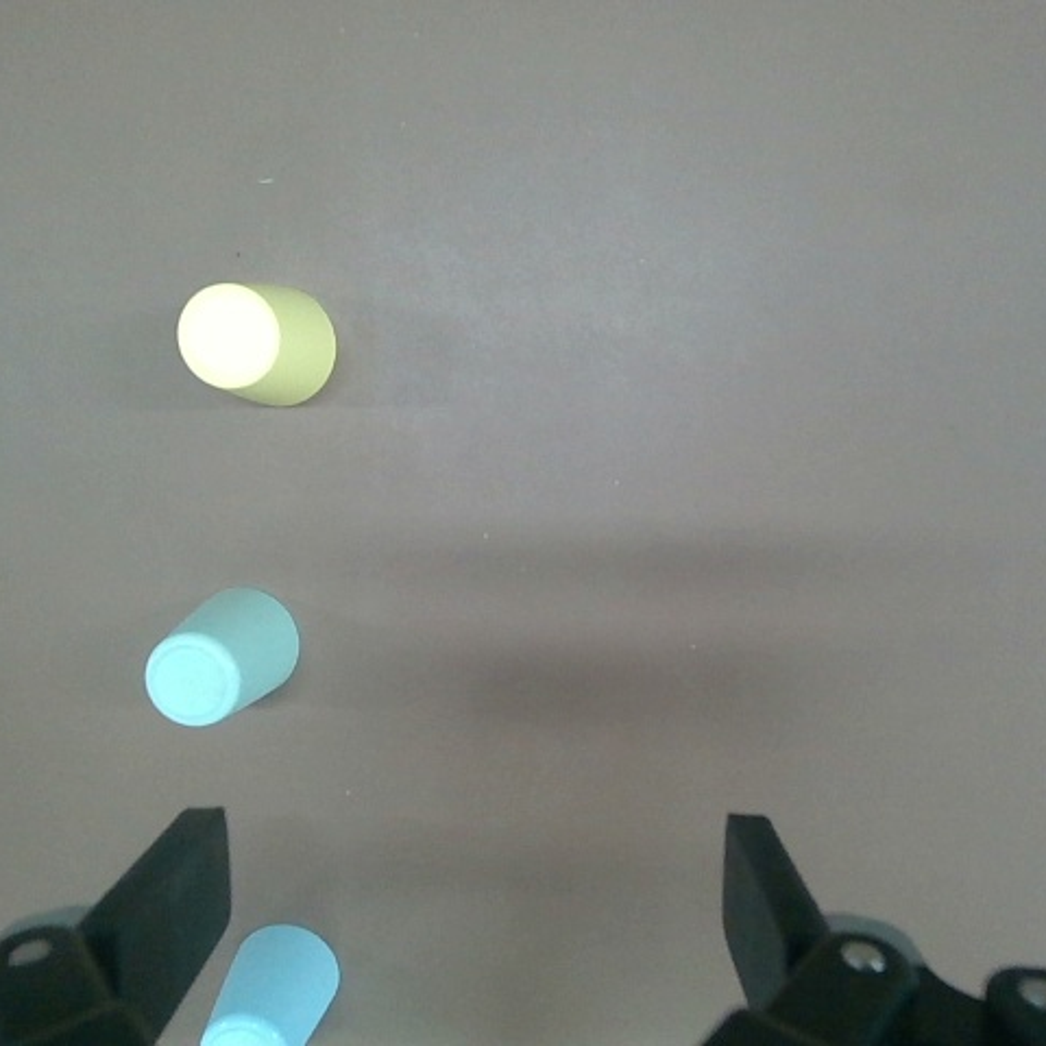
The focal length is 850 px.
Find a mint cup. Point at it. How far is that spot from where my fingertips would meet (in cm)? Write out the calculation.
Where the fingertips would meet: at (486, 833), depth ≈ 16.4 cm
Mint cup: at (234, 652), depth ≈ 48.9 cm
Ahead = object depth - fingertip depth = 48.9 - 16.4 = 32.5 cm
Right of the fingertips ≈ -16.8 cm
Down from the fingertips ≈ 1.4 cm
Straight-line distance = sqrt(ahead^2 + right^2 + down^2) = sqrt(32.5^2 + (-16.8)^2 + 1.4^2) = 36.6 cm
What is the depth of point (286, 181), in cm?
52.3
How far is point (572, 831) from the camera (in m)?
0.58
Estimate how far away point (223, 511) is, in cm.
55.4
